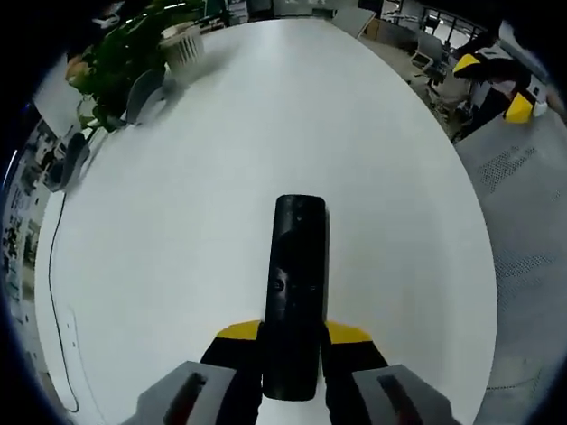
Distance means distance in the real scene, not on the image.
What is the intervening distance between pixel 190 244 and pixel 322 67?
34.3 centimetres

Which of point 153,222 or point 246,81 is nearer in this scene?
point 153,222

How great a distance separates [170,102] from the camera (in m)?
0.262

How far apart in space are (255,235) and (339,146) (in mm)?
117

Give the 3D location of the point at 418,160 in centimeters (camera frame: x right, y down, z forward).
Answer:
(14.5, -6.1, 16.4)

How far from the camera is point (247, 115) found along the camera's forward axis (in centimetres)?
20.7

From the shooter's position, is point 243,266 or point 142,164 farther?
point 142,164

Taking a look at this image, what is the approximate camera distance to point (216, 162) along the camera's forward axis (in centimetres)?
17.8

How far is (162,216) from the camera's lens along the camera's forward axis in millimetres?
159

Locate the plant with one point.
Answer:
(132, 54)

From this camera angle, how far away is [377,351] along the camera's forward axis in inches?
2.40

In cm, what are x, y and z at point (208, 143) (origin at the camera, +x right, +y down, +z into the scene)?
(-8.5, -7.9, 19.3)

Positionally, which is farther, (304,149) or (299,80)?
(299,80)

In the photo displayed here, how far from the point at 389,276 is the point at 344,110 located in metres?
0.191

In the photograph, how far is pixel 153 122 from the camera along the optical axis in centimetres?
24.1

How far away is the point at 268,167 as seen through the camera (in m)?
0.169

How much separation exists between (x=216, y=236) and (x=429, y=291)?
18.0 centimetres

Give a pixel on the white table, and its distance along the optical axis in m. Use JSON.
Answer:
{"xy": [204, 194], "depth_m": 0.164}

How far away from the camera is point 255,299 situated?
12.4 cm

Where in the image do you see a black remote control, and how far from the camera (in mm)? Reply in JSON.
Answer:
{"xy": [295, 293], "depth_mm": 103}
